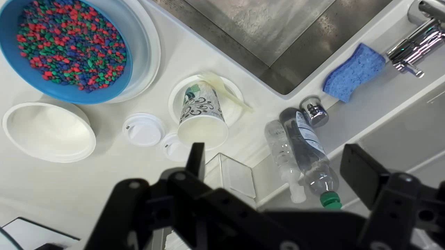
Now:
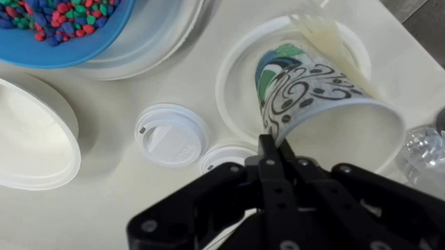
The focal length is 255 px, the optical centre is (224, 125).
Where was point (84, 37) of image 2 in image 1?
[103, 88]
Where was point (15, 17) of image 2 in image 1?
[69, 80]
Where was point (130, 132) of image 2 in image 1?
[119, 128]
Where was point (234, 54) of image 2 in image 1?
[175, 90]
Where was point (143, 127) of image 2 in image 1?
[128, 126]
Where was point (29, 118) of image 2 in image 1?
[59, 122]
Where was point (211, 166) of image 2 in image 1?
[167, 145]
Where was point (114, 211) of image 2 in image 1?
[107, 177]
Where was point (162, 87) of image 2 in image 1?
[138, 104]
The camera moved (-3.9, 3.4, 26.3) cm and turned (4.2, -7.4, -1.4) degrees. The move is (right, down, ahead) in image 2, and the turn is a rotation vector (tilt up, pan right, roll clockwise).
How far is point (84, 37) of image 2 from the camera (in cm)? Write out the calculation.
Same point in image 1: (103, 88)
Lens distortion: small
Corrected for the turn = (103, 88) rotated by (-4.2, 7.4, 1.4) degrees = (143, 106)
Shift in y = 106 - 37 = 69 px
Pixels from centre = 106 - 125 = -19 px
Depth = (focal length * move down - pixels from centre * move ahead) / shift = (255 * 3.4 - (-19) * 26.3) / 69 = (867 - (-499.7)) / 69 = 1366.7 / 69 = 19.8 cm
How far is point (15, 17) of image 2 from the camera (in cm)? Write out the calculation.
Same point in image 1: (69, 80)
Lens distortion: small
Corrected for the turn = (69, 80) rotated by (-4.2, 7.4, 1.4) degrees = (113, 98)
Shift in x = 113 - 15 = 98 px
Pixels from centre = 113 - 224 = -111 px
Depth = (focal length * move right - pixels from centre * move ahead) / shift = (255 * (-3.9) - (-111) * 26.3) / 98 = (-994.5 - (-2919.3)) / 98 = 1924.8 / 98 = 19.6 cm
